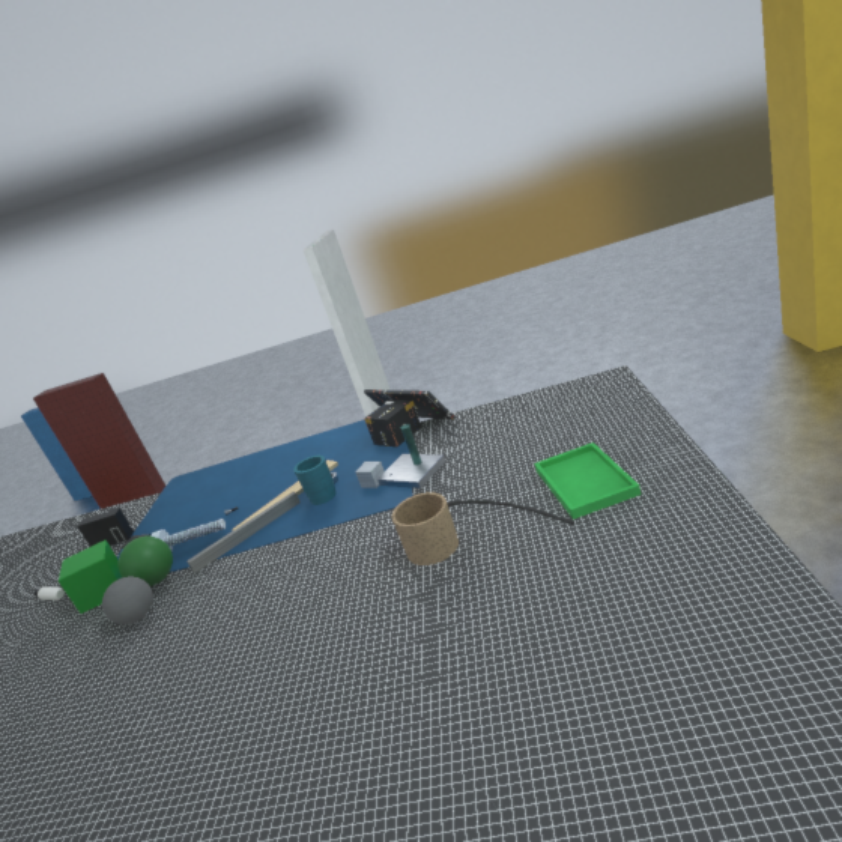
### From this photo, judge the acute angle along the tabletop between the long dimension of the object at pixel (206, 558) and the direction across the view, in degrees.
42 degrees

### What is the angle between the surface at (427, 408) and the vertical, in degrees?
31 degrees

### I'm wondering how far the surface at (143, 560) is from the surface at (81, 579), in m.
0.093m

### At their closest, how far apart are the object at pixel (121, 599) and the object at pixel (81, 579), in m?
0.052m

